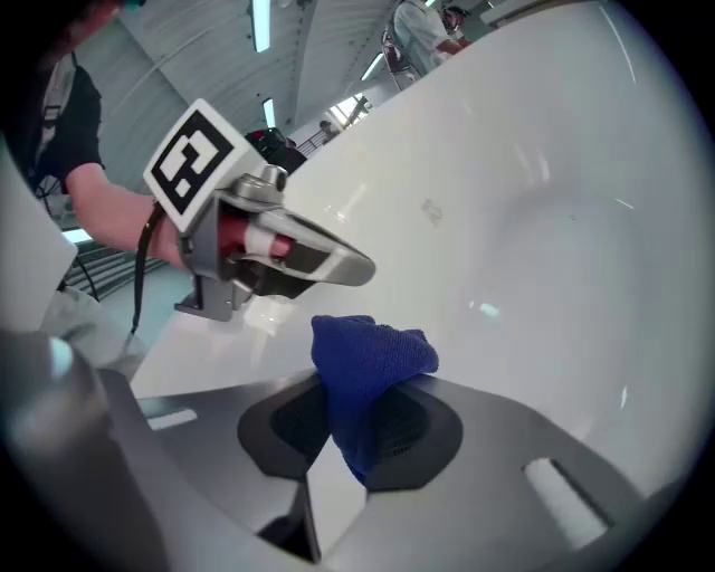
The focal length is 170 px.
Which is the far one, the point at (x=253, y=188) or the point at (x=391, y=142)? Tell me briefly. Answer: The point at (x=391, y=142) is farther.
Give me the range from the camera to the point at (x=397, y=360). Tell me briefly. Answer: About 0.073 m from the camera.
Is the point at (x=482, y=212) less than 0.2 m from the camera? Answer yes or no. Answer: No
Between the point at (x=329, y=148) and the point at (x=289, y=246), what's closest to the camera? Tell me briefly. Answer: Pretty sure it's the point at (x=289, y=246).
If I drew a straight line from the point at (x=253, y=188) to the point at (x=289, y=246), how long would it be? Tell me briefly. Answer: The distance is about 0.044 m.
depth of the point at (x=392, y=212)
Tell me briefly. Answer: It's roughly 0.302 m from the lens.
